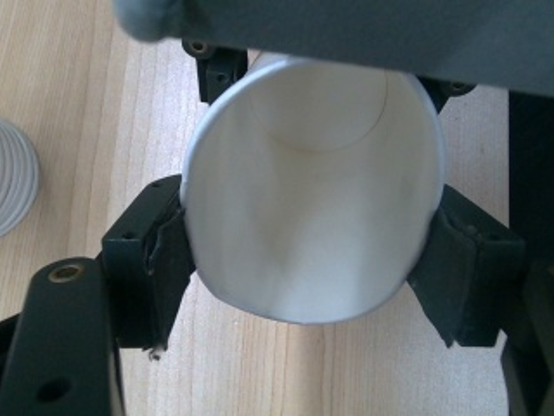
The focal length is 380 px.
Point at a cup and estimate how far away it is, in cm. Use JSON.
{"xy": [314, 169], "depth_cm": 13.3}
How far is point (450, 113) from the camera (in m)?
0.199
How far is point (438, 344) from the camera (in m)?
0.184
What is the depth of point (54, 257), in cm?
20.3
